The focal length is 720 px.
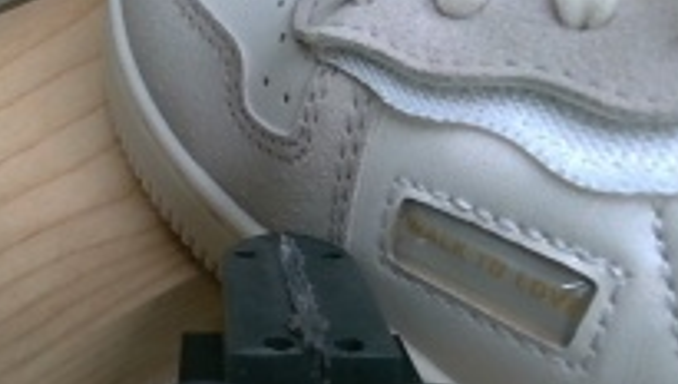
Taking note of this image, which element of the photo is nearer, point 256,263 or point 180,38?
point 256,263

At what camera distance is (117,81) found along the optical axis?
12.7 centimetres

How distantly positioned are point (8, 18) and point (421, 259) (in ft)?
0.342

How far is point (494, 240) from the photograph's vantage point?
87 millimetres

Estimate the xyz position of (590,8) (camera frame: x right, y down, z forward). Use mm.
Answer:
(33, -25, 107)

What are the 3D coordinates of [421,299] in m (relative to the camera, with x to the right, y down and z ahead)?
(0.010, 0.014, 0.092)

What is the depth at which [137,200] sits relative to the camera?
12.9 centimetres

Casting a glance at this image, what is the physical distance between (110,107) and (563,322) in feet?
0.294

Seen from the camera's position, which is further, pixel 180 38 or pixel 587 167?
pixel 180 38

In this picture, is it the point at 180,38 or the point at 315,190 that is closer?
the point at 315,190

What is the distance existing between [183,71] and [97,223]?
0.031 m

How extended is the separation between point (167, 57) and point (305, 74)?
0.089ft

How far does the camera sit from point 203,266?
0.125 meters

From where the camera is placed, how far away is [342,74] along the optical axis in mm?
108

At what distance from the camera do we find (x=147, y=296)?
0.388 feet

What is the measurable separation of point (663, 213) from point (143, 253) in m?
0.078

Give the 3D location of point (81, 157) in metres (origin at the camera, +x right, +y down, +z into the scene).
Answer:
(-0.048, -0.007, 0.130)

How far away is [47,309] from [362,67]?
6.3 centimetres

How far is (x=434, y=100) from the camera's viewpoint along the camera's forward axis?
10.2cm

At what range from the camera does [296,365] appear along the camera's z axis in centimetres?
7.5

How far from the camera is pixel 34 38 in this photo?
14.2 cm
